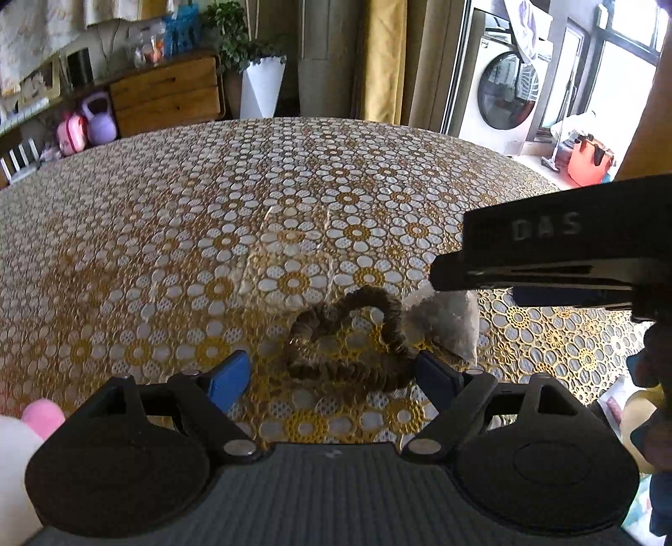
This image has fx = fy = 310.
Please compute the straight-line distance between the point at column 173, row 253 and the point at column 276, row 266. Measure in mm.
83
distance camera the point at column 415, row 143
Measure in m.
0.365
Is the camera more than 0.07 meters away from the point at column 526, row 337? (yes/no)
Yes
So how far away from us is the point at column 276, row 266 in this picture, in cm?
21.2
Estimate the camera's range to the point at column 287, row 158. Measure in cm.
31.5
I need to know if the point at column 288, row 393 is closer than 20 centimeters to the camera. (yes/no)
Yes
